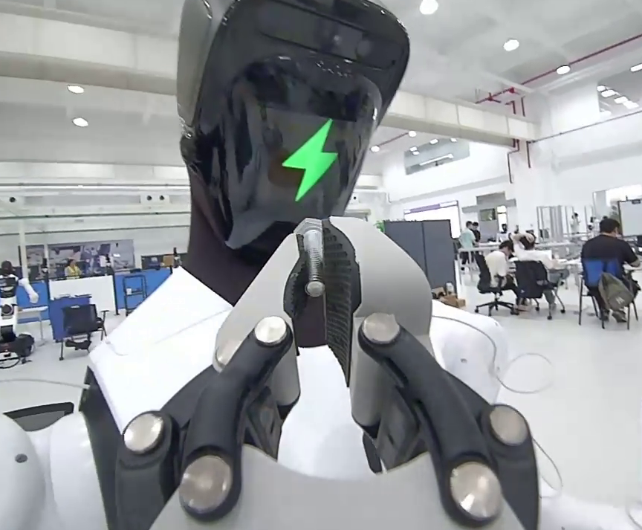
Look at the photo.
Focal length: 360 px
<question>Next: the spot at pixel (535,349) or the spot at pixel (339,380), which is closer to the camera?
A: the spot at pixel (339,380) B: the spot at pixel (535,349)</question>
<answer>A: the spot at pixel (339,380)</answer>
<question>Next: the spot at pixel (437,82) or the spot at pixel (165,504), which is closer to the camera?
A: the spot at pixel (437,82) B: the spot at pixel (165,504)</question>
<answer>B: the spot at pixel (165,504)</answer>
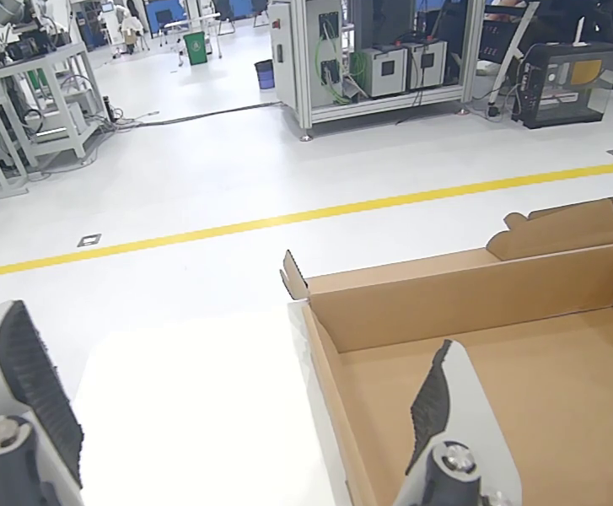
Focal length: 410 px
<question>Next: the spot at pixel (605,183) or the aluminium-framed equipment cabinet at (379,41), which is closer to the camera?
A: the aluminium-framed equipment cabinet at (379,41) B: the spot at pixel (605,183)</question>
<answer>B: the spot at pixel (605,183)</answer>
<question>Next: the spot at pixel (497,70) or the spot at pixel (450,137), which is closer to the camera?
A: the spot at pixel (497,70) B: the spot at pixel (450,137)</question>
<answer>B: the spot at pixel (450,137)</answer>
